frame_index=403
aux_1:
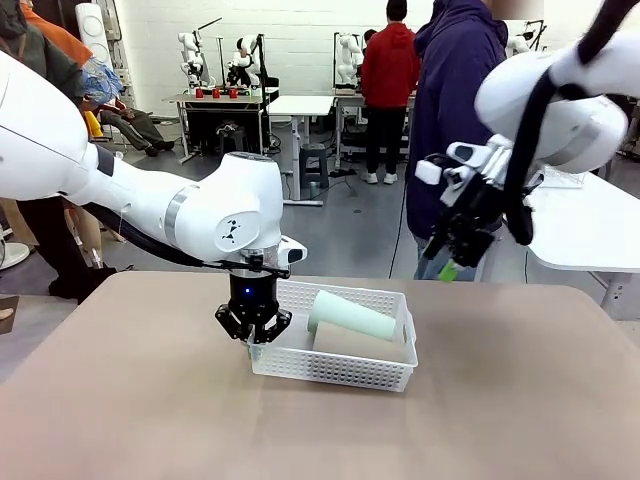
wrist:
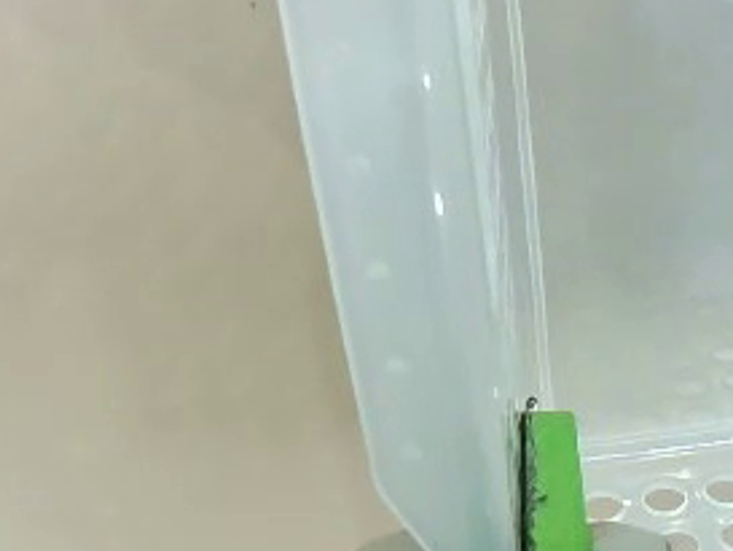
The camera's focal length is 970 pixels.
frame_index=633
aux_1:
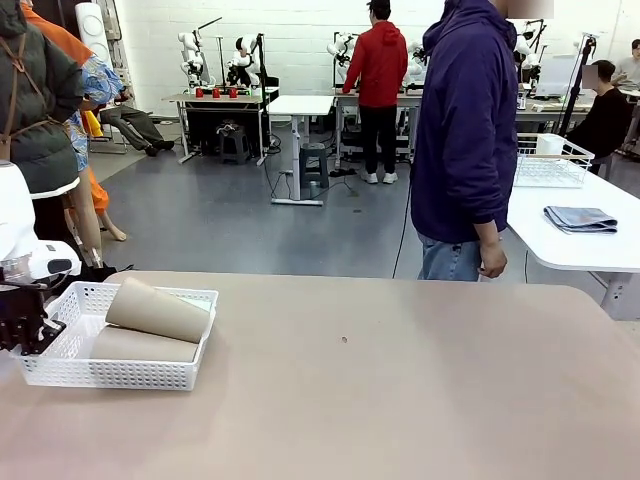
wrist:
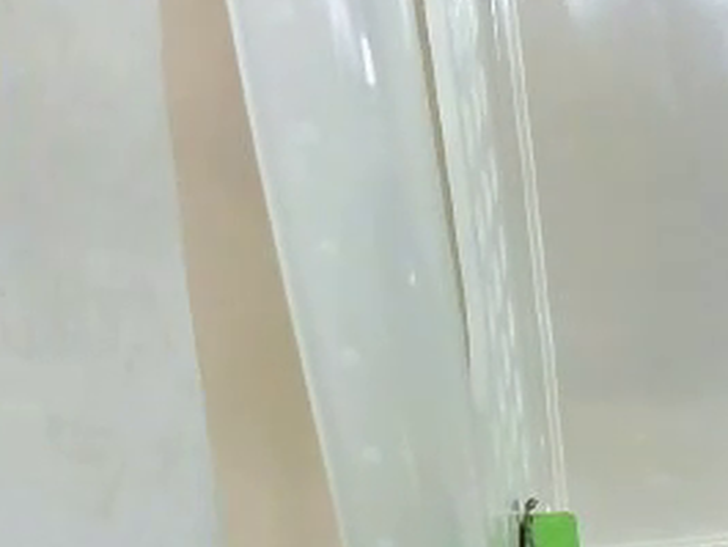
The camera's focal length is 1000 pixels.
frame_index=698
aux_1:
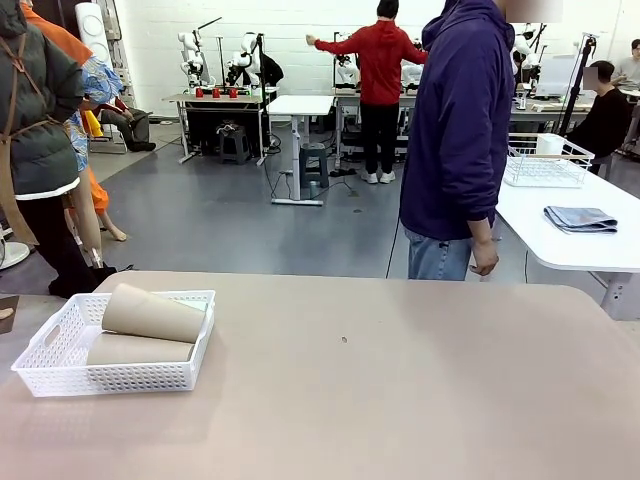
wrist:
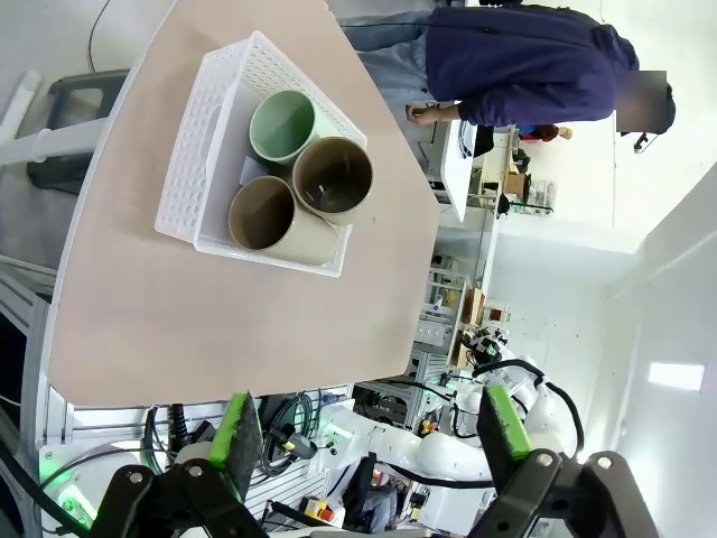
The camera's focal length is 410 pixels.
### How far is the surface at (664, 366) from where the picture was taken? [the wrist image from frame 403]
23.3 centimetres

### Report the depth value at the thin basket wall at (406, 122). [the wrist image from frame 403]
8.3 centimetres

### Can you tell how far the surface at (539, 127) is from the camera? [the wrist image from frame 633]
19.9 centimetres

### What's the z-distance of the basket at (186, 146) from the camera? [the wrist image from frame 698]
38.4 centimetres

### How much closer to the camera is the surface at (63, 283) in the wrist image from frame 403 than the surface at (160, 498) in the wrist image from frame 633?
101.3 centimetres

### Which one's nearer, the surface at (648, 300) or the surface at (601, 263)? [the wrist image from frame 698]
The surface at (648, 300)

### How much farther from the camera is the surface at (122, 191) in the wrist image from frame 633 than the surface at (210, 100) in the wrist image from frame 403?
88.5 centimetres

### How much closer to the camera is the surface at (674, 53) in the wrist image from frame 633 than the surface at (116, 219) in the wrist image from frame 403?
3.9 centimetres

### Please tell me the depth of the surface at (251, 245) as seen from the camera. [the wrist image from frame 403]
22.9 centimetres

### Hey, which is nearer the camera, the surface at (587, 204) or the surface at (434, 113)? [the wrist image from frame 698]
The surface at (434, 113)

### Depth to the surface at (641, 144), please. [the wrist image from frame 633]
19.7 centimetres

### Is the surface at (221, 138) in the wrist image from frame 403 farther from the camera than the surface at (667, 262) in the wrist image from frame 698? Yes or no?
No

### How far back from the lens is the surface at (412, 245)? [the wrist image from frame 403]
8.7 centimetres

